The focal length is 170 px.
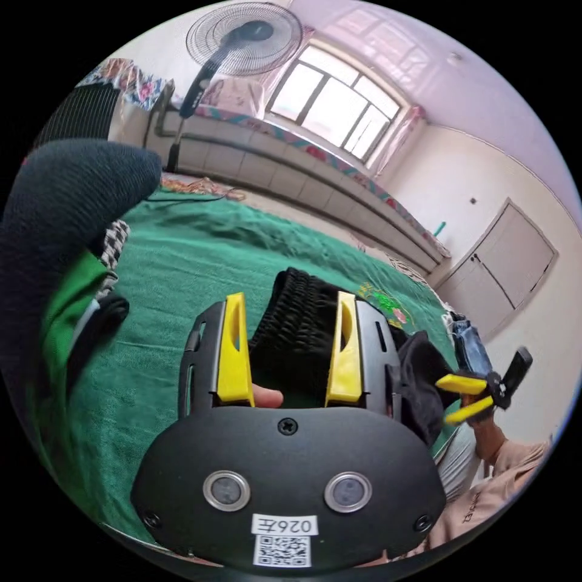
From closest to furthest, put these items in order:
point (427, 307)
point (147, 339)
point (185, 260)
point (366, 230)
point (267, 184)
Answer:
point (147, 339) → point (185, 260) → point (427, 307) → point (267, 184) → point (366, 230)

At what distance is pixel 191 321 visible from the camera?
25.6cm

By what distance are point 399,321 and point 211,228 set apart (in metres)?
0.710

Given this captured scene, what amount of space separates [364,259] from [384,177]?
394.7 centimetres

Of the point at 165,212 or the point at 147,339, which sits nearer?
the point at 147,339

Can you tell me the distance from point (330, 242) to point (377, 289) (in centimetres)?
27.3

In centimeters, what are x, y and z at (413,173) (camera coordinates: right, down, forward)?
(268.6, -272.8, 262.4)

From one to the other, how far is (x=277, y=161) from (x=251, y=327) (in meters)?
1.342

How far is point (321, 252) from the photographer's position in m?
0.611

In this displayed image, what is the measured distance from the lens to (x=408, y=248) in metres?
2.036

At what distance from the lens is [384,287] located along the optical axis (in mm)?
698

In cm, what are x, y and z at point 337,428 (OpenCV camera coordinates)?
(1.5, 4.4, 4.6)

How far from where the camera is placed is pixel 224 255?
0.394 metres

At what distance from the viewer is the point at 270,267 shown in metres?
0.437

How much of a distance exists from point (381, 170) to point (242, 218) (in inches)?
162.35

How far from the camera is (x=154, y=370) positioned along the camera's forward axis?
0.181 m

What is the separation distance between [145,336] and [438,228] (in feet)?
12.407

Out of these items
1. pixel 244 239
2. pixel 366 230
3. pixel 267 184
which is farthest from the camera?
pixel 366 230

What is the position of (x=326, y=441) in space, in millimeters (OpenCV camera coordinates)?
(11, 46, 42)

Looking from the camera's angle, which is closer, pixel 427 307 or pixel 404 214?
pixel 427 307

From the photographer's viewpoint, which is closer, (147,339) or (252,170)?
(147,339)

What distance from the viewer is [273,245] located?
522 millimetres

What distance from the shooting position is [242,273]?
0.380m
